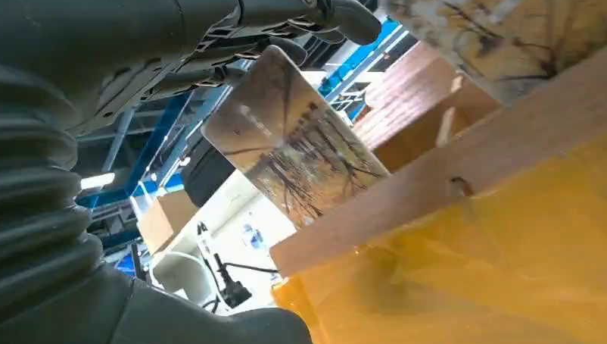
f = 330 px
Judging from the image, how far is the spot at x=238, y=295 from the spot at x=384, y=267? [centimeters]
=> 30.9 cm
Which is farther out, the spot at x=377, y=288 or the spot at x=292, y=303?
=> the spot at x=292, y=303
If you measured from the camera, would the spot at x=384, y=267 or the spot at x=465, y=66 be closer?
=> the spot at x=465, y=66
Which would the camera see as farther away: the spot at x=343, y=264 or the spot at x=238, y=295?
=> the spot at x=238, y=295
